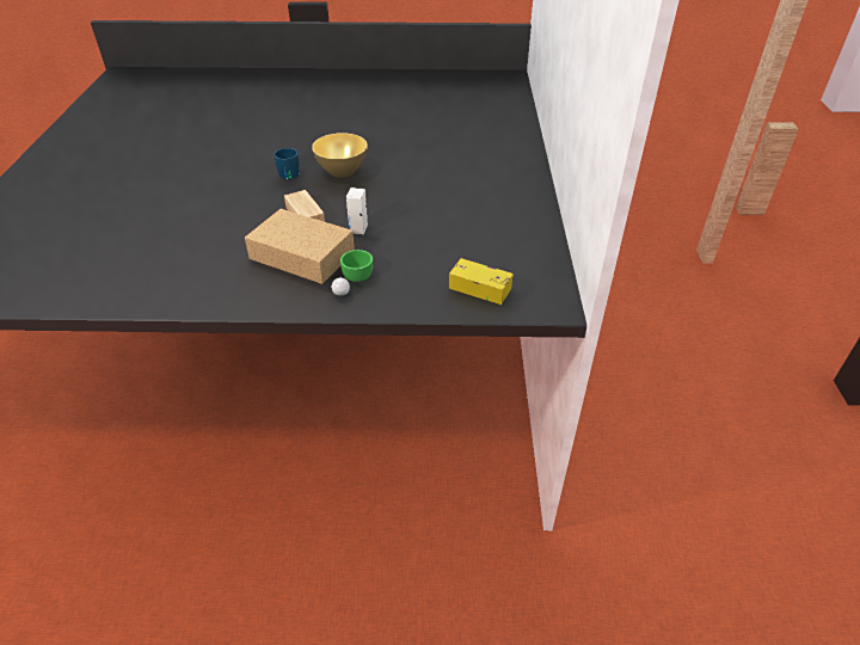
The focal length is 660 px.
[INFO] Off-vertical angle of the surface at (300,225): 90 degrees
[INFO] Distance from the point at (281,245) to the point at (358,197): 7.1 in
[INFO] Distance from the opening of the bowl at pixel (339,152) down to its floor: 2.3 in
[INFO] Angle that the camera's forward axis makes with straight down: 48 degrees
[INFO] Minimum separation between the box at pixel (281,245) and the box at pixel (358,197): 1.9 in
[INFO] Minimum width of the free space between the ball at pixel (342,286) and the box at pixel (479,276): 7.1 in
